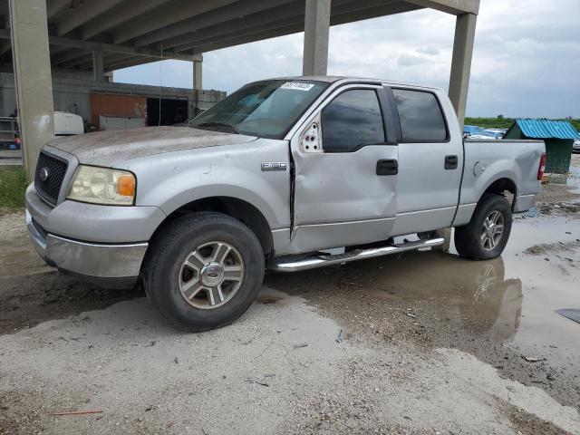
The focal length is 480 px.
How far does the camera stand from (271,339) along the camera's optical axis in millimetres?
3529

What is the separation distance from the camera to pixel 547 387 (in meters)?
3.13

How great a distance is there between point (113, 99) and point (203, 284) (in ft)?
74.7

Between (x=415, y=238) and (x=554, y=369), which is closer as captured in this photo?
(x=554, y=369)

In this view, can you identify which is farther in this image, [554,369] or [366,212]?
[366,212]

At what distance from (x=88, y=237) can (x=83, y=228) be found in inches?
2.5

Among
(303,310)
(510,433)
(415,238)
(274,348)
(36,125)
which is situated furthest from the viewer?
(36,125)

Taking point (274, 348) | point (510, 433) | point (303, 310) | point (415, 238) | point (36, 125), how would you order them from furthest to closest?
point (36, 125), point (415, 238), point (303, 310), point (274, 348), point (510, 433)

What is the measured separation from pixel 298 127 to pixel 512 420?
2466 mm

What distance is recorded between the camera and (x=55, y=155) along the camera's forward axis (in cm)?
363

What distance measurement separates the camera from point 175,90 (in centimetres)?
2569

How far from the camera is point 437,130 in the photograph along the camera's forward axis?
494 cm

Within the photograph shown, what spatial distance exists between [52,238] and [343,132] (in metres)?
2.40

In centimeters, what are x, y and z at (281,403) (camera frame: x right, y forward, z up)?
(-5, 274, -106)

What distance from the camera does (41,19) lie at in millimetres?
7848

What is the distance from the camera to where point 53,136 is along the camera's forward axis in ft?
27.1

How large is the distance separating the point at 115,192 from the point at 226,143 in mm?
876

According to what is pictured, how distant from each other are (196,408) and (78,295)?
202 centimetres

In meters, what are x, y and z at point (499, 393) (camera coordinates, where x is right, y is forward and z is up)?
(1.31, 2.99, -1.10)

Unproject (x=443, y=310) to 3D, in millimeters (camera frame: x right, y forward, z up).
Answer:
(1400, 4379, -847)

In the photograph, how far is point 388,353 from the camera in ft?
11.1

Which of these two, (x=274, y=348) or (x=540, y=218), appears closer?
(x=274, y=348)

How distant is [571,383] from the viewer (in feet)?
10.5
